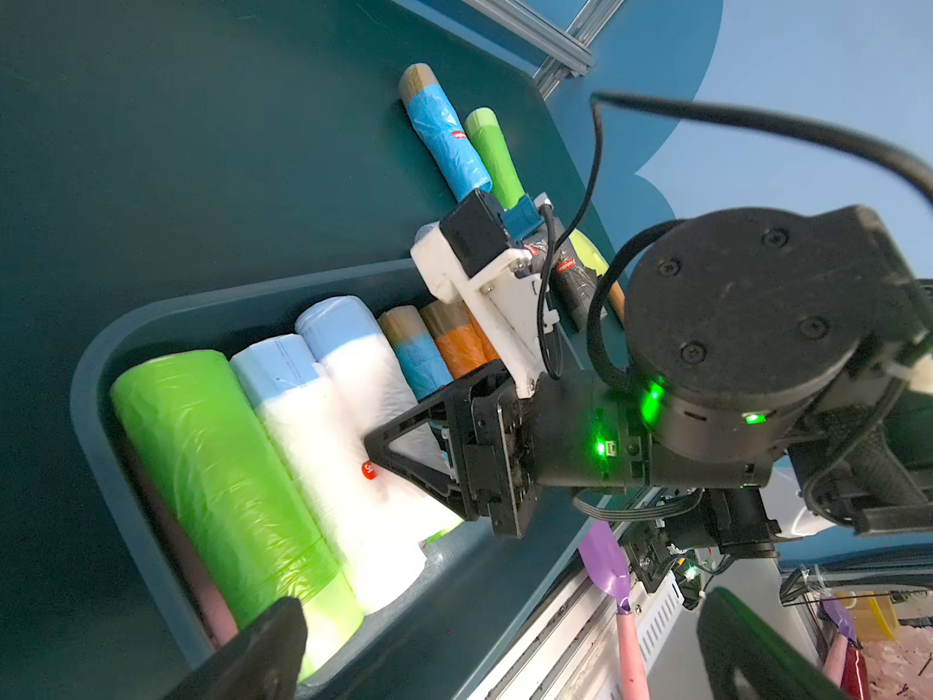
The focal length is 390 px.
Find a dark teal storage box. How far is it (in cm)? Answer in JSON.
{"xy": [426, 647], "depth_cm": 25.8}
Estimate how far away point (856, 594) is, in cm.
65.2
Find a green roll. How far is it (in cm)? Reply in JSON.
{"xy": [216, 470], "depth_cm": 16.9}
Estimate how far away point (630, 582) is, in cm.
40.9
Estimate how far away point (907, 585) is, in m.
0.598
